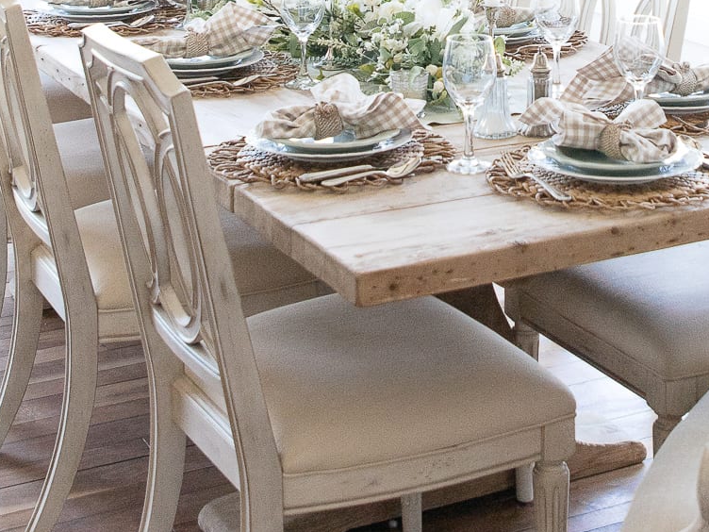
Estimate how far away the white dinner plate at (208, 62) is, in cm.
285.0
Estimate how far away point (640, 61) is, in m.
2.482
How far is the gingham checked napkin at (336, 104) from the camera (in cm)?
240.0
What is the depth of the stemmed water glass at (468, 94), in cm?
237.5
